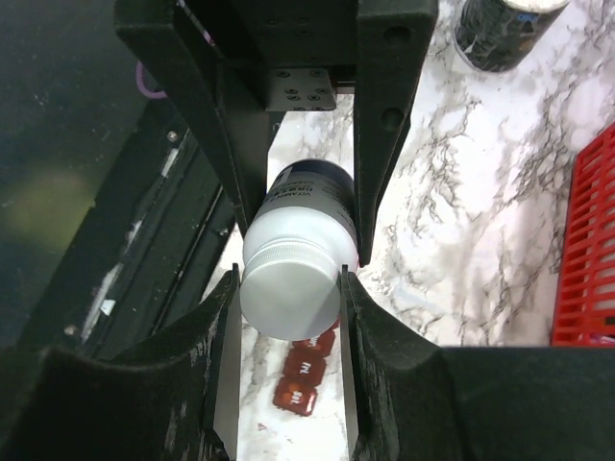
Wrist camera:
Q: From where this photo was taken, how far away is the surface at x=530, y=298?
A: Its depth is about 41.2 centimeters.
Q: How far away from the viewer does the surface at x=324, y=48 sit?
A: Close to 13.6 centimeters.
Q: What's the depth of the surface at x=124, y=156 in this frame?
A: That's 43.9 centimeters.
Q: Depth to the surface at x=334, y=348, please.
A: 39.4 centimeters.
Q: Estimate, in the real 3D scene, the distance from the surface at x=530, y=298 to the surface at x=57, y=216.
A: Roughly 53.5 centimeters.
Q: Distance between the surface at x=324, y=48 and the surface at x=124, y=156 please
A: ~37.7 centimeters
